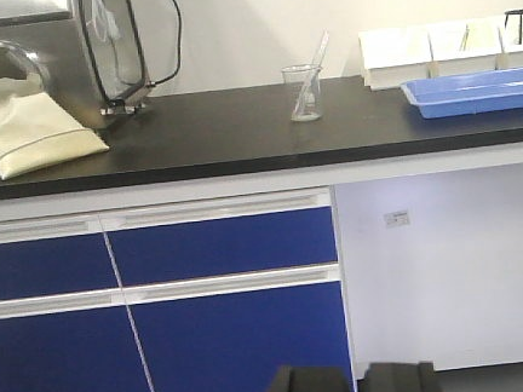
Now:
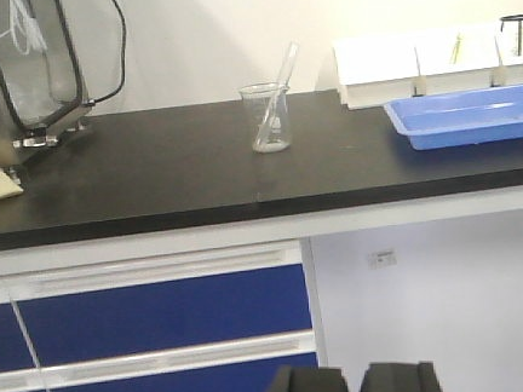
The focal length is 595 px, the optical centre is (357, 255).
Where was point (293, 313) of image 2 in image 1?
[323, 248]
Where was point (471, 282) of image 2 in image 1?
[475, 241]
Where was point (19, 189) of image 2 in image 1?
[106, 146]
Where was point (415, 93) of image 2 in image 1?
[429, 76]
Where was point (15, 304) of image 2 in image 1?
[105, 234]
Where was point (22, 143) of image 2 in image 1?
[107, 111]
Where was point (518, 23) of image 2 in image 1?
[520, 16]
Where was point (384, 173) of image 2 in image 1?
[399, 134]
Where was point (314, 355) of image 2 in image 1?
[338, 284]
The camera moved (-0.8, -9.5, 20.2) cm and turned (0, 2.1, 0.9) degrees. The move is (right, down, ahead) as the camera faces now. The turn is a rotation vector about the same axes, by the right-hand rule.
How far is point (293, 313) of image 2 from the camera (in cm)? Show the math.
Match in image 1: (323, 248)
Lens distortion: small
Without the rotation = (323, 248) rotated by (0, -2.1, -0.9) degrees = (301, 249)
Parallax in y = 249 - 313 = -64 px
Pixels from centre = 249 - 255 = -6 px
Depth = (focal length * move down - pixels from centre * move ahead) / parallax = (595 * (-9.5) - (-6) * 20.2) / (-64) = (-5652.5 - (-121.2)) / (-64) = -5531.3 / (-64) = 86.4 cm
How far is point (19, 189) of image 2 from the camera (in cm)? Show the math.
Match in image 1: (106, 146)
Lens distortion: small
Without the rotation = (106, 146) rotated by (0, -2.1, -0.9) degrees = (78, 148)
Parallax in x = 78 - 19 = 59 px
Pixels from centre = 78 - 357 = -279 px
Depth = (focal length * move right - pixels from centre * move ahead) / parallax = (595 * (-0.8) - (-279) * 20.2) / 59 = (-476 - (-5635.8)) / 59 = 5159.8 / 59 = 87.5 cm
